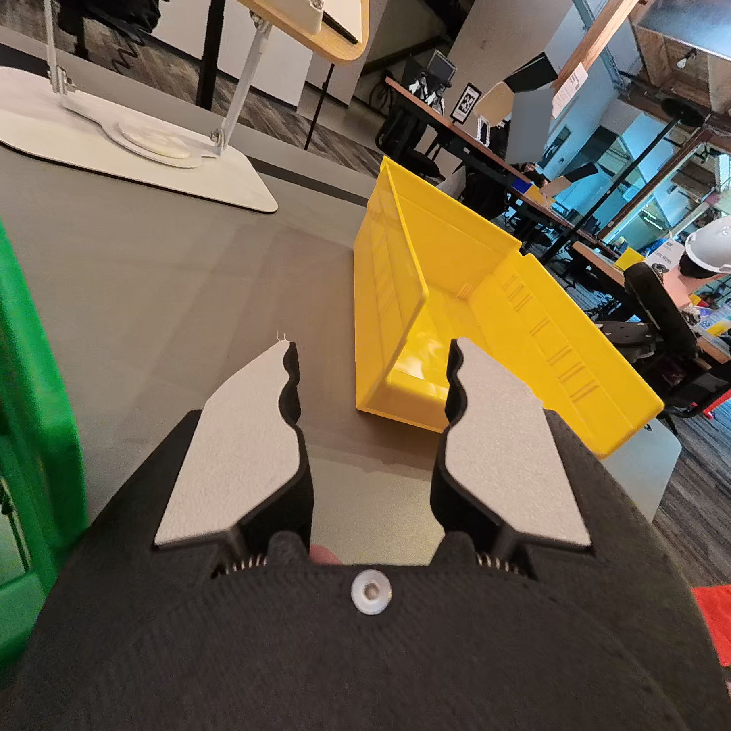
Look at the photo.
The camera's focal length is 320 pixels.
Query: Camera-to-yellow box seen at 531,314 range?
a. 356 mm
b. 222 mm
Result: a
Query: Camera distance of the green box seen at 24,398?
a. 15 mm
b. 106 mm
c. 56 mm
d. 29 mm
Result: c
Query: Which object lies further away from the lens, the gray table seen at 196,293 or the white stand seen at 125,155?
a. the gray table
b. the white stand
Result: b
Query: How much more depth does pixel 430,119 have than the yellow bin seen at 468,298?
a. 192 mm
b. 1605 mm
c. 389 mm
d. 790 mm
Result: b
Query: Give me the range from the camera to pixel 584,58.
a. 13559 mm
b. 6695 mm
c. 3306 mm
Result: c
